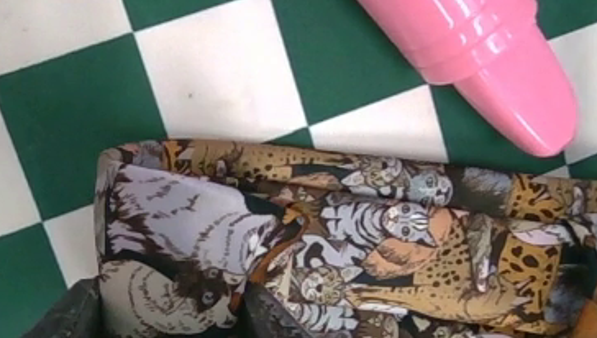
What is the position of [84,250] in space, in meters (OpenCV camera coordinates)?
(-0.054, 0.021, 0.173)

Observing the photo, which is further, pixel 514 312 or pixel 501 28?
pixel 514 312

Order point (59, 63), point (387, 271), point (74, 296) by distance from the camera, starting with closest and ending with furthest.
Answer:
point (74, 296)
point (59, 63)
point (387, 271)

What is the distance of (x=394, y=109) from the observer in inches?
7.92

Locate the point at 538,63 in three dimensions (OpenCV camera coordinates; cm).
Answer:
(5.8, -2.6, 18.6)

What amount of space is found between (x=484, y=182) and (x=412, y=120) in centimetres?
2.6

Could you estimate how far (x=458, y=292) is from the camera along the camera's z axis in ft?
0.635

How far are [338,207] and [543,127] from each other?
56mm

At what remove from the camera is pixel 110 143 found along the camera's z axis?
0.173 metres

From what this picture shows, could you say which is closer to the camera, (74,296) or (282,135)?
(74,296)

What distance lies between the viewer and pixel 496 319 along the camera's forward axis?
0.653ft

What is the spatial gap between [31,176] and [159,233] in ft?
0.208

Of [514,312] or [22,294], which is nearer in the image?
[22,294]

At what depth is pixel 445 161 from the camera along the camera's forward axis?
0.683 feet

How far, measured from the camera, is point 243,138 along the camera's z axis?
0.186 m

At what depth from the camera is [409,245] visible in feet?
0.618

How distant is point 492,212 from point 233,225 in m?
0.099

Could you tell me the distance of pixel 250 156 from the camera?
178 mm

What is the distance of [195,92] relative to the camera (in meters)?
0.180

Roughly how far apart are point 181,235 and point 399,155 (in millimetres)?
97

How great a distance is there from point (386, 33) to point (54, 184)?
0.091 m

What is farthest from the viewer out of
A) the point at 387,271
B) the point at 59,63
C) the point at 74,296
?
the point at 387,271

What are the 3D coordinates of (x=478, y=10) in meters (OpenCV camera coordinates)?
(0.040, -0.036, 0.173)
